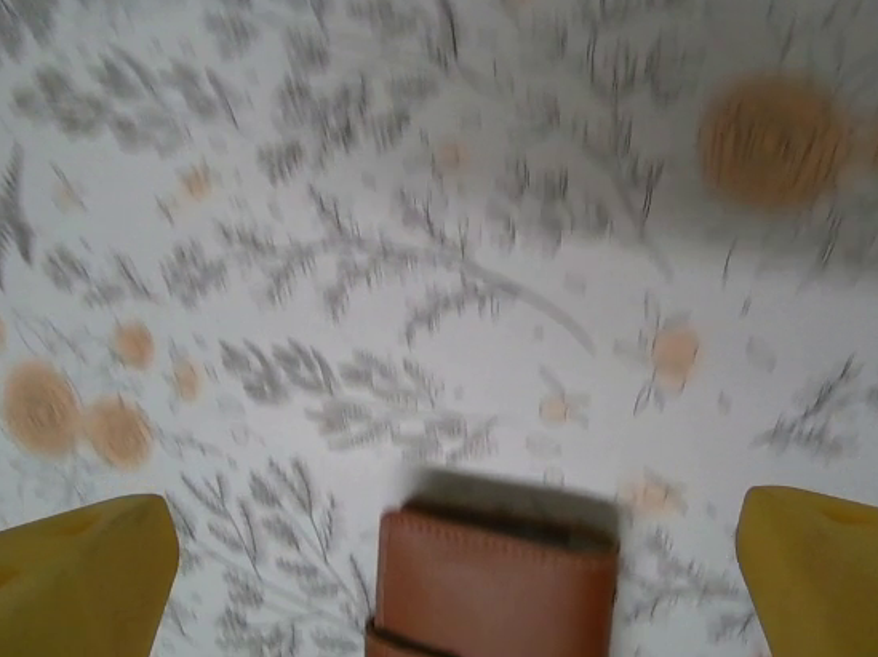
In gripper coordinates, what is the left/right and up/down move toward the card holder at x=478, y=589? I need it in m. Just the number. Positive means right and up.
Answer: (0.009, -0.097)
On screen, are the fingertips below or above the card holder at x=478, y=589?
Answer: above
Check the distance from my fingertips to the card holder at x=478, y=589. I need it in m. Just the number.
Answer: 0.117
